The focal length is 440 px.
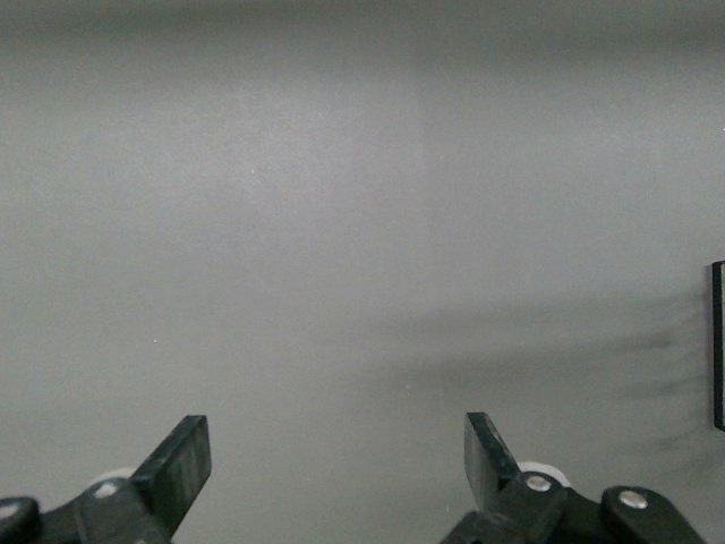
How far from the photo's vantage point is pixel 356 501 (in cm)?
59.1

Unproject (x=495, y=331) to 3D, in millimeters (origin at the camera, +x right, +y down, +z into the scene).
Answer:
(166, 70, 562)

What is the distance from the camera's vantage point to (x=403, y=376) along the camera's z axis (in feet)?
1.865

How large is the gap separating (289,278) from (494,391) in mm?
303

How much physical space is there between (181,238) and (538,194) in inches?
17.49

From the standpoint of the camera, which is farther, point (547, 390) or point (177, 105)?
point (547, 390)

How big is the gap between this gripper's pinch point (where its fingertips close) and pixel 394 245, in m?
0.398

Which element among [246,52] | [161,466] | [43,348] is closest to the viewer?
[161,466]

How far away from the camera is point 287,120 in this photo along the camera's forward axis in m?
0.525

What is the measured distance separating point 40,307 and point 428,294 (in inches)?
19.36

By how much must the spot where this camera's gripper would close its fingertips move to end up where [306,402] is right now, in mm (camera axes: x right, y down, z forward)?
(-67, 102, 407)

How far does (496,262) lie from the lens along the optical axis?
55.0 centimetres

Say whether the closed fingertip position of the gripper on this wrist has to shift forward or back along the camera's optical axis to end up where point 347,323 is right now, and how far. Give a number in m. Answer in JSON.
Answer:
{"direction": "forward", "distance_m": 0.394}

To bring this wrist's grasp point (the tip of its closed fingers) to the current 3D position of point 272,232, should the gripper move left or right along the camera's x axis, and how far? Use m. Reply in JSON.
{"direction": "left", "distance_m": 0.105}

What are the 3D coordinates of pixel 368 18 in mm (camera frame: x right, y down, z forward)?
(3, -302, 511)

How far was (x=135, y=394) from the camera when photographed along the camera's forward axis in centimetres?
56.8

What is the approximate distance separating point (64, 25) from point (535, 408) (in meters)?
0.743

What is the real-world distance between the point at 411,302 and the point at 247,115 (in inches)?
11.91

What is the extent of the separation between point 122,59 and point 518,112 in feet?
1.555

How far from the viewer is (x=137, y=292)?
1.804 feet

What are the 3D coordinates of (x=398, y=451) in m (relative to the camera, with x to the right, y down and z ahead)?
(0.043, 0.232, 0.582)

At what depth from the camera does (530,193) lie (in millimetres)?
540

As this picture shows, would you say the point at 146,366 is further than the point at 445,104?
Yes

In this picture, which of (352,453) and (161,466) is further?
(352,453)

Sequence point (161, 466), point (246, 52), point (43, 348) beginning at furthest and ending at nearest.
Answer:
point (43, 348), point (246, 52), point (161, 466)

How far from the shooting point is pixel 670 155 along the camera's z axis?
1.758 ft

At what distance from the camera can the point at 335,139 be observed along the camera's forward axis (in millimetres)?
528
